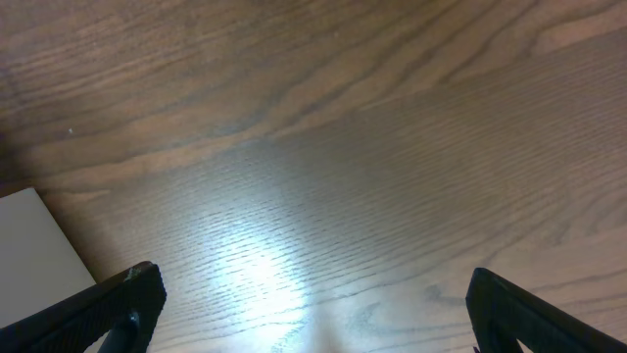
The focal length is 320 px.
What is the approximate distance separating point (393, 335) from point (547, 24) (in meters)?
0.307

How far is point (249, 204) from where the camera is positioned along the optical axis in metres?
0.271

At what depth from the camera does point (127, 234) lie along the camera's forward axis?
0.271 meters

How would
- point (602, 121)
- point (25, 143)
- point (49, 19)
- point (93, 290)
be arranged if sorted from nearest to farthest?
point (93, 290) < point (49, 19) < point (25, 143) < point (602, 121)

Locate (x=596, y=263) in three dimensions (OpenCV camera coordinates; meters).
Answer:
(0.282, 0.087, 0.311)

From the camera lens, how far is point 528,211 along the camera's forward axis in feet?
0.954

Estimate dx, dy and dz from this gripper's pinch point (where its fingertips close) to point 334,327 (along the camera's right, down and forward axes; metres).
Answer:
(0.024, 0.115, 0.216)

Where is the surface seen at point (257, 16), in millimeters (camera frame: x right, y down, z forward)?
(-39, -117, 233)

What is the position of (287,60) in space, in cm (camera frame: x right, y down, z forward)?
(-1.8, -8.8, 24.3)

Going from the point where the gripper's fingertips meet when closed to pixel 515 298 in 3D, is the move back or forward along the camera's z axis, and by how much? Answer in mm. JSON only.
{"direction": "back", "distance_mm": 22}

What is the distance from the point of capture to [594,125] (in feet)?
0.895

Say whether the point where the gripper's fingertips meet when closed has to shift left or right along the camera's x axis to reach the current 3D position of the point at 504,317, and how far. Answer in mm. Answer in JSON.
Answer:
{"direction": "right", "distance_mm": 48}

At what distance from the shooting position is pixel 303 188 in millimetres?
270

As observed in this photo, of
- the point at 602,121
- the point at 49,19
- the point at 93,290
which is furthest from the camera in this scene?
the point at 602,121

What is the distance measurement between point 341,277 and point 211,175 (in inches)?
5.92

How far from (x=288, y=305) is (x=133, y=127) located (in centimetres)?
20.6

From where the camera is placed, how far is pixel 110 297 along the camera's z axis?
0.073m

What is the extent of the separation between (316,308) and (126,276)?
25.0 cm

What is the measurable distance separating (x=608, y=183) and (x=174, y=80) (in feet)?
1.273

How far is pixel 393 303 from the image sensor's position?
1.009ft

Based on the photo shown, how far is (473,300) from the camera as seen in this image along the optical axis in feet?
0.301

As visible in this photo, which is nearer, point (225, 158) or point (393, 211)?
point (225, 158)

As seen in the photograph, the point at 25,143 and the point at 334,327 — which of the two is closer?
the point at 25,143

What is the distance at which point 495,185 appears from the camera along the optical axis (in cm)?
28.2

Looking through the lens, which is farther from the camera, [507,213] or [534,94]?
[507,213]

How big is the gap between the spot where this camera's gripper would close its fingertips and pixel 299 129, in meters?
0.178

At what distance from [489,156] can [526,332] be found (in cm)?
23.7
